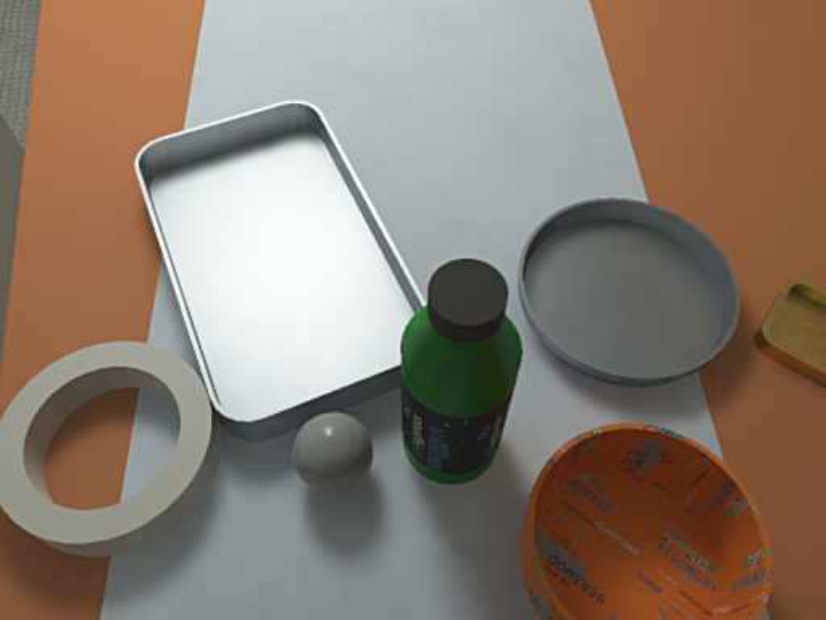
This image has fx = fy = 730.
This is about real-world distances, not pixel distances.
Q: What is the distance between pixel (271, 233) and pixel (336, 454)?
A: 17.2 cm
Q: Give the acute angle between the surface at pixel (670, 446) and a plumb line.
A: 1°
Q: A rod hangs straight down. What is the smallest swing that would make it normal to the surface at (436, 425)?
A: 90°
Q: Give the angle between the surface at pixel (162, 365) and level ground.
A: 0°
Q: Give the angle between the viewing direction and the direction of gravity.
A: 33°
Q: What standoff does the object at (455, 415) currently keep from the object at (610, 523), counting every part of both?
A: 2.6 cm
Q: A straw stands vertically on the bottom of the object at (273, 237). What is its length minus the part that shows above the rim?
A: 2.4 cm
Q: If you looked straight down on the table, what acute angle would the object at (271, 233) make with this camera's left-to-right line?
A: 66°
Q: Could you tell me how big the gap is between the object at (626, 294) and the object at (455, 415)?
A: 4.8 cm
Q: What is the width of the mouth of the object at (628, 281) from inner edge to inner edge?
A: 12.1 cm
